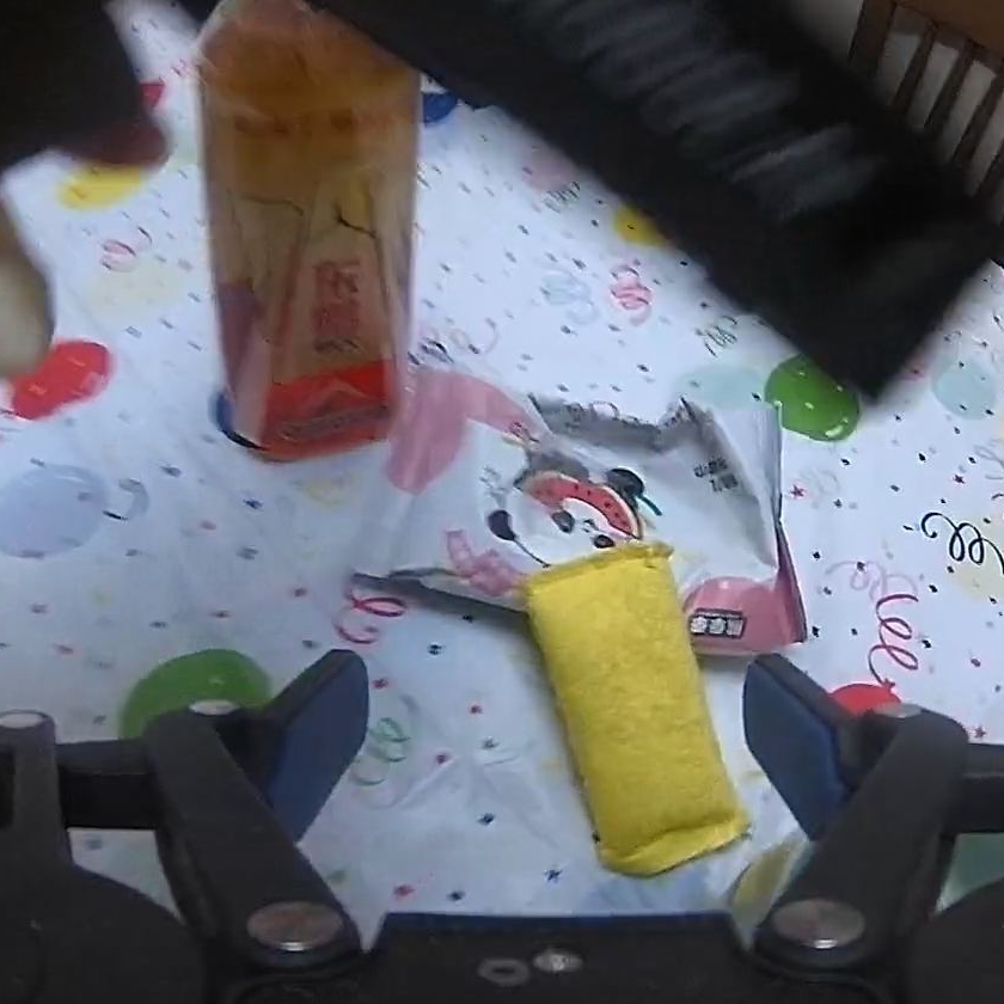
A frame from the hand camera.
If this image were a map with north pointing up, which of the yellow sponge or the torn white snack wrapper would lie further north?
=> The torn white snack wrapper
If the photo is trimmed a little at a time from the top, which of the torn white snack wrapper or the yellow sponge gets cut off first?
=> The torn white snack wrapper
